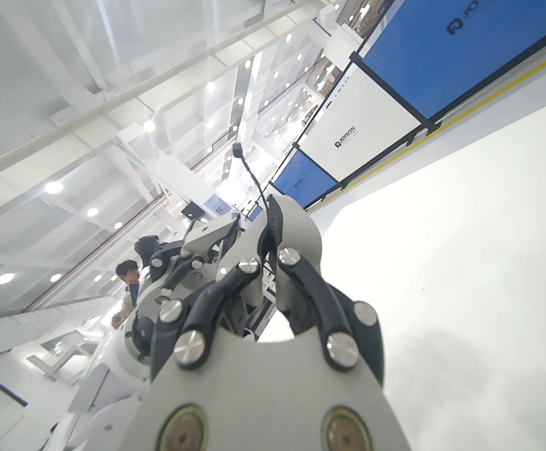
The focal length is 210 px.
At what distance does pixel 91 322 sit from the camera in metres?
6.49

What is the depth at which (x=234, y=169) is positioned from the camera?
290.09 inches

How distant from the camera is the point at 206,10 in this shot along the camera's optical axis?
16.093 feet

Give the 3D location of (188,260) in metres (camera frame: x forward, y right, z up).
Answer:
(0.219, -0.091, -0.038)

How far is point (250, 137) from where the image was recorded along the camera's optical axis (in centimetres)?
740.4

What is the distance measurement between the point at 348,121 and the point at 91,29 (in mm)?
5434

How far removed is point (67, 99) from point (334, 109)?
18.536ft

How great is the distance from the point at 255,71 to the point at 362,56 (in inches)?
249.90

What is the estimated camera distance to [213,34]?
5.49 metres

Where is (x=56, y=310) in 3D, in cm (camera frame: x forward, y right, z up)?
(619.2, -669.4, -260.1)

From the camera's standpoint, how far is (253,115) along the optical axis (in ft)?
24.18

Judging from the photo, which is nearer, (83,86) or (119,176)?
(83,86)

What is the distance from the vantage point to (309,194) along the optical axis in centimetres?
362.2

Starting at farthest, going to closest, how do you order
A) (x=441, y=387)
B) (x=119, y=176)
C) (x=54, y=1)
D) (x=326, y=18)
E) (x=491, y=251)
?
(x=326, y=18) > (x=119, y=176) > (x=54, y=1) > (x=491, y=251) > (x=441, y=387)

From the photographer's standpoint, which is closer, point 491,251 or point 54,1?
point 491,251

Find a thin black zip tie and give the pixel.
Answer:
(252, 177)

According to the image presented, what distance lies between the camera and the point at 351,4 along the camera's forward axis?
7223 millimetres

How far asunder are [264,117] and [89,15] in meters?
5.08
